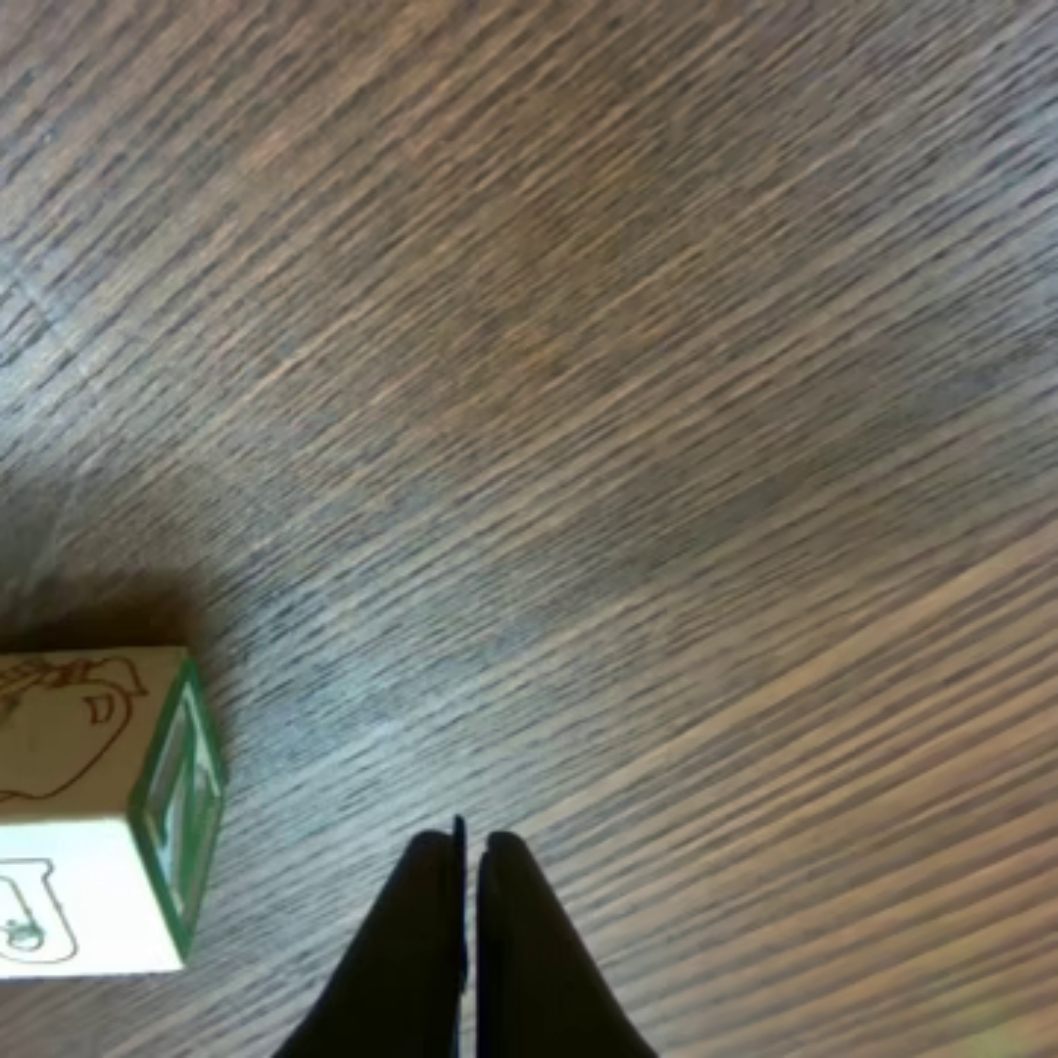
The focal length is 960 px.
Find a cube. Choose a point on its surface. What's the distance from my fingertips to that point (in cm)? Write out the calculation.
Where the fingertips would meet: at (467, 876), depth ≈ 9.5 cm
Cube: at (39, 827), depth ≈ 10.0 cm
Forward = object depth − fingertip depth = 10.0 − 9.5 = 0.5 cm
Right of the fingertips ≈ -4.5 cm
Down from the fingertips ≈ -0.3 cm
Straight-line distance = √(forward² + right² + down²) = √(0.5² + (-4.5)² + (-0.3)²) = 4.5 cm
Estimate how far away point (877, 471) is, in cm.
11.3
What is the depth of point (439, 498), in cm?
11.3
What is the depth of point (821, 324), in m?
0.103
